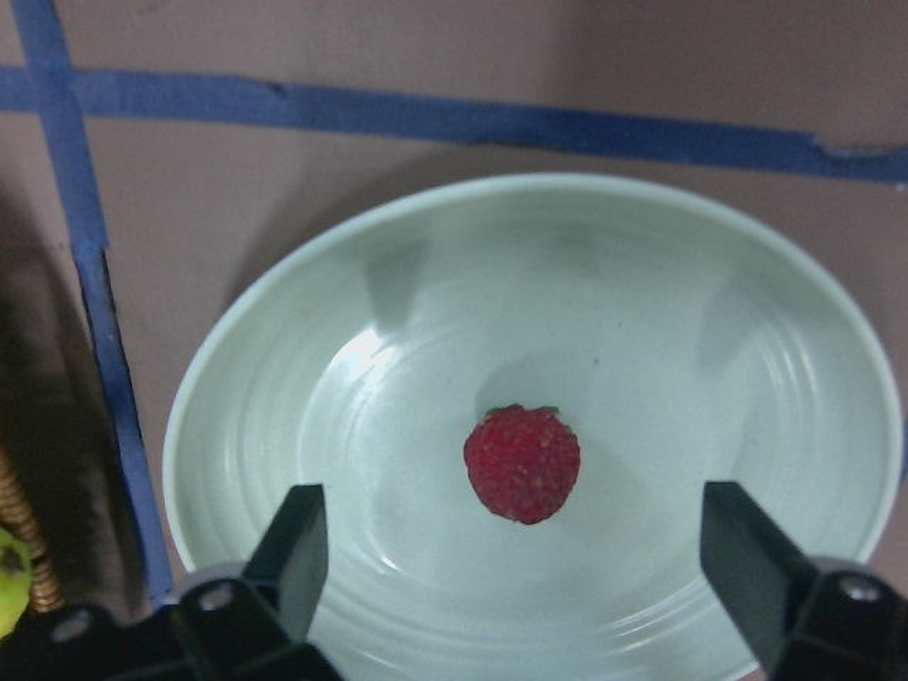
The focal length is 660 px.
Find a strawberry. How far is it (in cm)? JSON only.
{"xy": [521, 454], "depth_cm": 16.8}
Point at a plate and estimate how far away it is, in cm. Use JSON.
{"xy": [698, 351], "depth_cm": 17.5}
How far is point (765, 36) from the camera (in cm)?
14.1
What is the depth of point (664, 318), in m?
0.17
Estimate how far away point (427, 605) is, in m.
0.22
